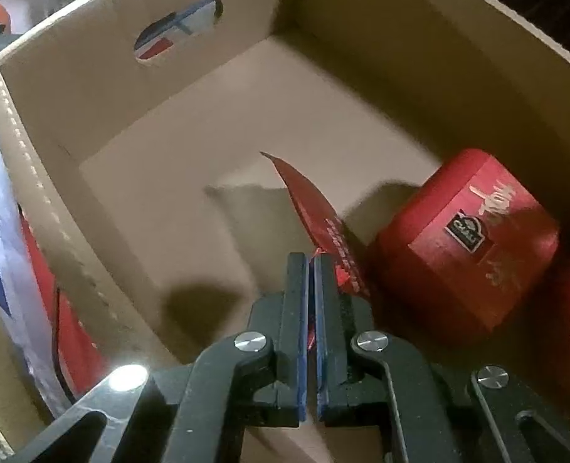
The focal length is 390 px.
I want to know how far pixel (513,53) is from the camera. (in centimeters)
Around 16.6 centimetres

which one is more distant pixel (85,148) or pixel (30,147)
Pixel (85,148)

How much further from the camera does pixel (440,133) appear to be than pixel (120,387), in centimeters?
Around 17.6 centimetres

